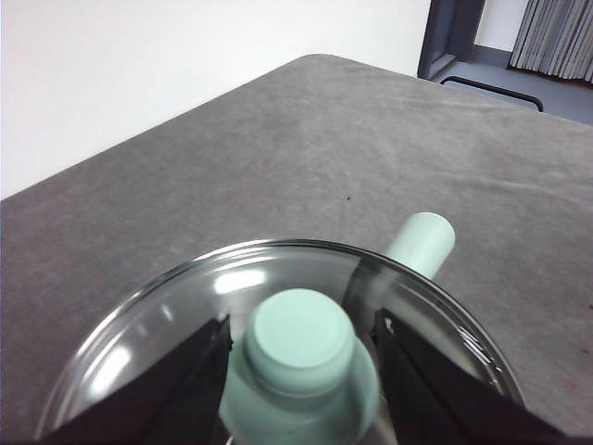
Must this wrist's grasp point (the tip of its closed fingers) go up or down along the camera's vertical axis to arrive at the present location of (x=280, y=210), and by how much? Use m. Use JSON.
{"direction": "up", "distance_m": 0.042}

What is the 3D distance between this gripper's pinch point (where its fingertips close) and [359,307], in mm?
64

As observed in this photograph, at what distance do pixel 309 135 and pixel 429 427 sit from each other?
1.661ft

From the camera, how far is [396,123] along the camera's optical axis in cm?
59.8

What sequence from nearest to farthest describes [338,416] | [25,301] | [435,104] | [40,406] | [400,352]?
[400,352] → [338,416] → [40,406] → [25,301] → [435,104]

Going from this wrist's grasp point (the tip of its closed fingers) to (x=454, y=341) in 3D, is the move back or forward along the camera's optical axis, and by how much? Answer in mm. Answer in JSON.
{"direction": "forward", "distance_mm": 40}

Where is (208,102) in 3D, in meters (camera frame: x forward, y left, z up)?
(0.623, 0.141, 0.178)

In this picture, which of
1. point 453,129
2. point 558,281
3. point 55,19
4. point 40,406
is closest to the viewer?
point 40,406

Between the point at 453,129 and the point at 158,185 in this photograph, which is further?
the point at 453,129

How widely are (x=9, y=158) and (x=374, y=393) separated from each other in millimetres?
454

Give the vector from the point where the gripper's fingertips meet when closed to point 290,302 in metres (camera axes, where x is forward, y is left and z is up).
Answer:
(0.003, 0.005, 0.006)

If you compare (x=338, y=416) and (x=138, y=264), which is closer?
(x=338, y=416)

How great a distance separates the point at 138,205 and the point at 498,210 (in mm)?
385

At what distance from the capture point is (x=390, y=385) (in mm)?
106

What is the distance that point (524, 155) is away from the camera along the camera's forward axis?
1.801 ft

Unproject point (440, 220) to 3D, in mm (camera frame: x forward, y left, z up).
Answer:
(257, -84, 2)

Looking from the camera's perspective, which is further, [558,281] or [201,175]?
[201,175]

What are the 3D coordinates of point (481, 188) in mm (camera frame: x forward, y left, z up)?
(489, -206, 40)

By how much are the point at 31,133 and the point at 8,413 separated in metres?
0.28

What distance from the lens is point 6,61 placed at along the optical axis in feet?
1.28

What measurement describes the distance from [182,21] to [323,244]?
18.00 inches

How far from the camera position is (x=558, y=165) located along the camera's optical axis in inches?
20.97

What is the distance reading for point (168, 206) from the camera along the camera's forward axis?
44.1 centimetres

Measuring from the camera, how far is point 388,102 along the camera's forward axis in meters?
0.65

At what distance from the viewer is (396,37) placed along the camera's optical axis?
3.557 ft

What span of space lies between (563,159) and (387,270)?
47.5 cm

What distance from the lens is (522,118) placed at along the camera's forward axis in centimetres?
62.9
